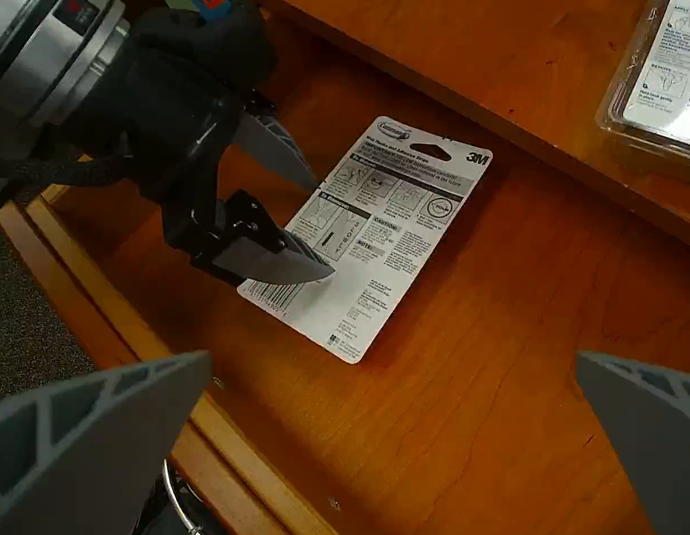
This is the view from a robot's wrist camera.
Tell which is farther away: the spot at <272, 328> or the spot at <377, 88>. Answer in JSON.
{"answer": "spot at <377, 88>"}
Depth check: is the spot at <438, 225> in front of the spot at <166, 512> from the camera's point of view? Answer in JSON.
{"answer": true}
Depth reading at the spot at <43, 438>, in millimetres? Answer in JSON.
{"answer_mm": 77}
Depth of the spot at <153, 26> from the viewer, in millimetres? Answer in JSON.
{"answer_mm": 250}
How far back from the lens is the spot at <125, 157>, in millimetres? Answer in JSON.
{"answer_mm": 254}
